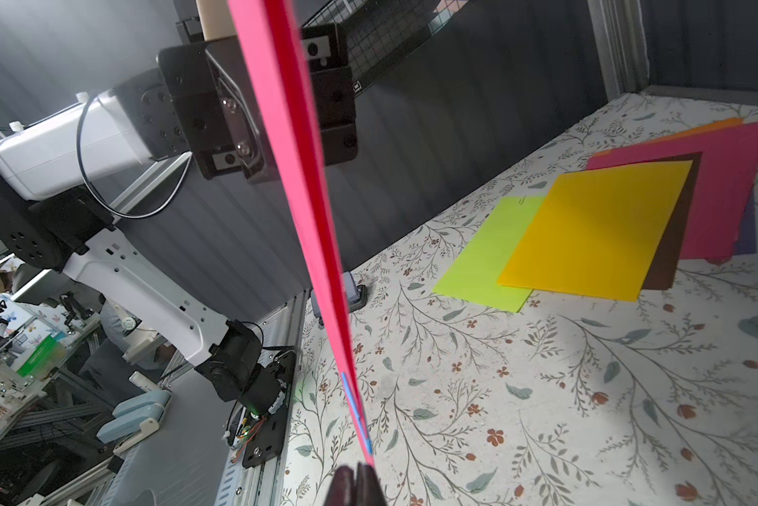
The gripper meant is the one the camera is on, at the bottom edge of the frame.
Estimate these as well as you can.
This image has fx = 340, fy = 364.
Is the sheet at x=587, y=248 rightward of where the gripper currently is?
Yes
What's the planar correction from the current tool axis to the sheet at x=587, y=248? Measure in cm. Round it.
You'd move 27 centimetres right and 4 centimetres down.
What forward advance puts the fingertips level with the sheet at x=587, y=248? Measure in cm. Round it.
32 centimetres along the approach axis.
